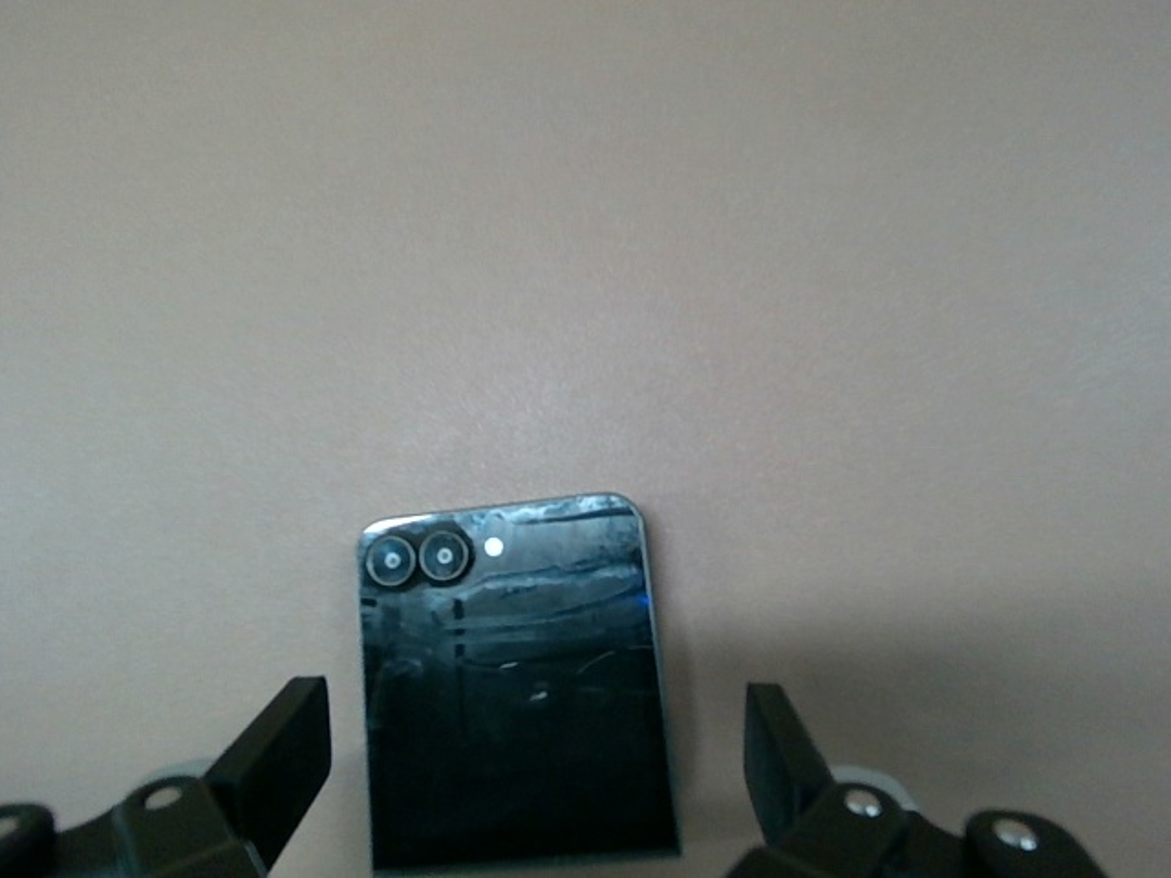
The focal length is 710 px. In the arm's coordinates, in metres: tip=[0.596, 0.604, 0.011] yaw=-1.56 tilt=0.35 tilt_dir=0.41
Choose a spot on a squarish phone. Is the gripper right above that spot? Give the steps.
Squarish phone: at (513, 686)
Spot straight below the gripper: (543, 699)
Error right in the image ~ -0.006 m
Error up in the image ~ 0.003 m
Image right, in the arm's axes = (cos(yaw), sin(yaw)) = (cos(-1.56), sin(-1.56)) = (0.011, -1.000)
Image up, in the arm's axes = (-sin(yaw), cos(yaw)) = (1.000, 0.011)
Move = error right * image right + error up * image up = -0.006 * (0.011, -1.000) + 0.003 * (1.000, 0.011) = (0.003, 0.006) m
New position = tip + move = (0.596, 0.604) + (0.003, 0.006) = (0.599, 0.610) m
Length of the move = sqrt(0.003**2 + 0.006**2) = 0.007 m
Lined up (within 0.02 m)? 0.007 < 0.02, so yes
